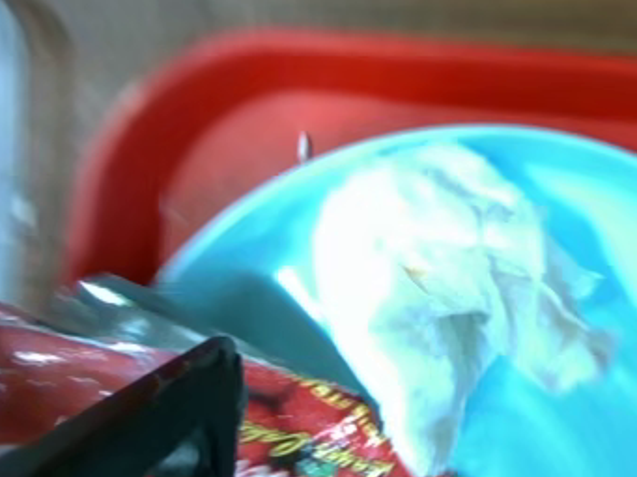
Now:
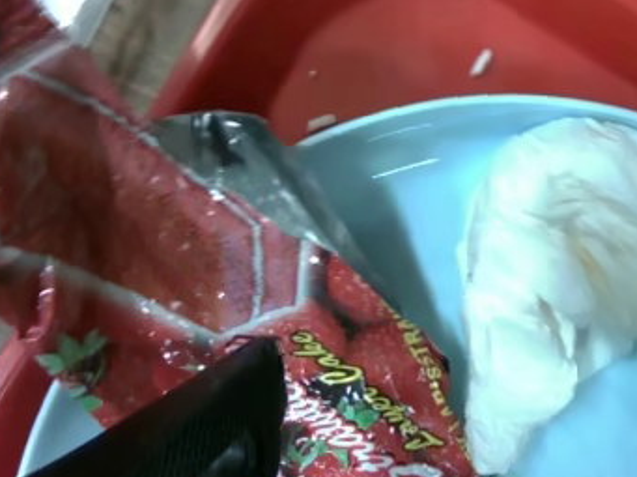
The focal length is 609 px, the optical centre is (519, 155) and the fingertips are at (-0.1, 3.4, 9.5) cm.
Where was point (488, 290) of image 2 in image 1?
[347, 325]
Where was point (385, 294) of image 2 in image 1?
[280, 364]
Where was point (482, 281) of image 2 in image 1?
[340, 320]
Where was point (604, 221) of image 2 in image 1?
[405, 234]
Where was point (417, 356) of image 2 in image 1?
[334, 403]
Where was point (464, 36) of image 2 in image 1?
[280, 130]
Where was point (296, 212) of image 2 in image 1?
[173, 331]
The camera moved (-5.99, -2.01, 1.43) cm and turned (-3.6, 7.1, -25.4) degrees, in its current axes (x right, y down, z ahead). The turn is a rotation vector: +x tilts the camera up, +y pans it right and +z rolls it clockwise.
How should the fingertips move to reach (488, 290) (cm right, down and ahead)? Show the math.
In image 1: (347, 325)
Lens distortion: small
Corrected for the turn = (347, 325) rotated by (3.6, -7.1, 25.4) degrees = (216, 183)
Shift in x = 216 - 488 = -272 px
Pixels from centre = 216 - 519 = -303 px
Depth = (focal length * move right - pixels from centre * move ahead) / shift = (609 * (-5.99) - (-303) * 1.43) / (-272) = (-3647.91 - (-433.29)) / (-272) = -3214.62 / (-272) = 11.8 cm
Right of the camera = (x - centre x) * depth / focal length = (488 - 519) * 11.8 / 609 = -0.6 cm
Down from the camera = (y - centre y) * depth / focal length = (290 - 155) * 11.8 / 609 = 2.6 cm
From the fingertips = (right, down, depth) - fingertips = (-0.6, 2.6, 11.8) - (-0.1, 3.4, 9.5) = (-0.5, -0.8, 2.3) cm
Would closing now pinch that exact spot? no
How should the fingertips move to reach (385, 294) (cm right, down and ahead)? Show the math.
In image 1: (280, 364)
Lens distortion: small
Corrected for the turn = (280, 364) rotated by (3.6, -7.1, 25.4) degrees = (131, 191)
Shift in x = 131 - 385 = -254 px
Pixels from centre = 131 - 519 = -388 px
Depth = (focal length * move right - pixels from centre * move ahead) / shift = (609 * (-5.99) - (-388) * 1.43) / (-254) = (-3647.91 - (-554.84)) / (-254) = -3093.07 / (-254) = 12.2 cm
Right of the camera = (x - centre x) * depth / focal length = (385 - 519) * 12.2 / 609 = -2.7 cm
Down from the camera = (y - centre y) * depth / focal length = (294 - 155) * 12.2 / 609 = 2.8 cm
From the fingertips = (right, down, depth) - fingertips = (-2.7, 2.8, 12.2) - (-0.1, 3.4, 9.5) = (-2.6, -0.6, 2.7) cm
Would closing now pinch that exact spot? no
